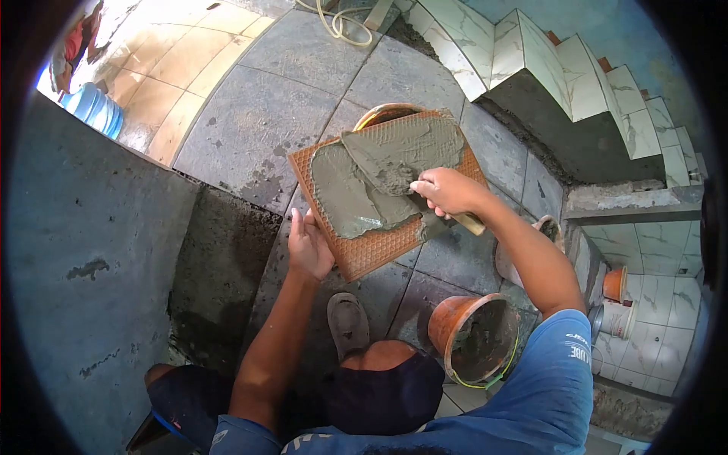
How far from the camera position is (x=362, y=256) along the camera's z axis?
42.0 cm

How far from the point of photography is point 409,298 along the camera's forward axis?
67.9cm

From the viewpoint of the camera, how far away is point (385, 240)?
432mm

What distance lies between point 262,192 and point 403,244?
1.302ft

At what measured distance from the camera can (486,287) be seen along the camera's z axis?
75.9cm

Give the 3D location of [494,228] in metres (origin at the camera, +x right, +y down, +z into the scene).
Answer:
(0.189, -0.005, 0.301)

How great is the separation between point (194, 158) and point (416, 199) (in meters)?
0.622

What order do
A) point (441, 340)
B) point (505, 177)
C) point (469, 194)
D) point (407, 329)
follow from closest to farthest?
point (469, 194) → point (441, 340) → point (407, 329) → point (505, 177)

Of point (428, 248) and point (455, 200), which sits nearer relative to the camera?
point (455, 200)

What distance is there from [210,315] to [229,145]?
1.622 feet

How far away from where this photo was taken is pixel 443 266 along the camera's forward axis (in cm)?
70.9

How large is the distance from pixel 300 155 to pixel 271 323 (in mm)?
298

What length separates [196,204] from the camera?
1.774 feet

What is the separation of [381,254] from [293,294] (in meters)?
0.175

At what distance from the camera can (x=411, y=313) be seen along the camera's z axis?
2.228 ft

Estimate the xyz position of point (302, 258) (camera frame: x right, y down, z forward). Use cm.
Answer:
(-9.9, 4.2, 36.3)

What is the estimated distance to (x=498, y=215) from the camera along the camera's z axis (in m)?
0.285

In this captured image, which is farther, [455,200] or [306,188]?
[306,188]

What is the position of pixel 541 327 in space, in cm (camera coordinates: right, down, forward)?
(25.3, 13.5, 23.9)

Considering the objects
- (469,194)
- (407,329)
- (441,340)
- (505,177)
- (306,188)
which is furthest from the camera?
(505,177)

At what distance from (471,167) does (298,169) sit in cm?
38.1

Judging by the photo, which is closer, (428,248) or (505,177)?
(428,248)

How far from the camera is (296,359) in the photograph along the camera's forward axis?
324mm
